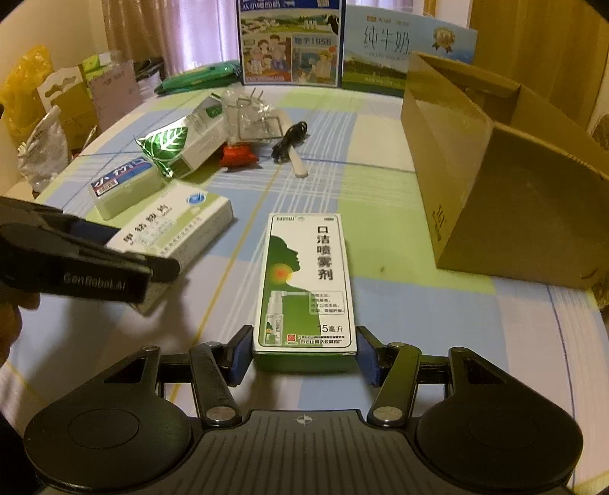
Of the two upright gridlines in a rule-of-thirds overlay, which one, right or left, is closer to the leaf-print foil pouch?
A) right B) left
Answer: B) left
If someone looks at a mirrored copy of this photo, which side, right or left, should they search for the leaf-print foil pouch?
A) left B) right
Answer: B) right
